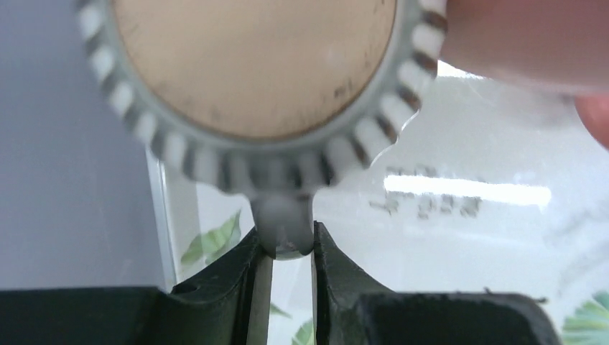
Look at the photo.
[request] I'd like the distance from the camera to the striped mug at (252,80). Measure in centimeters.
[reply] Maybe 7.3 centimeters.
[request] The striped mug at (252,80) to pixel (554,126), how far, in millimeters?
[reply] The distance is about 142 millimeters.
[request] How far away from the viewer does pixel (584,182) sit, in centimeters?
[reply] The camera is 14.8 centimeters from pixel (584,182).
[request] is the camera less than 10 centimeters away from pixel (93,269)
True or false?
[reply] false
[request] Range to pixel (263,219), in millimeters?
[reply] 100 millimeters from the camera.
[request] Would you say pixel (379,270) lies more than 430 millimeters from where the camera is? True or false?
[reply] false
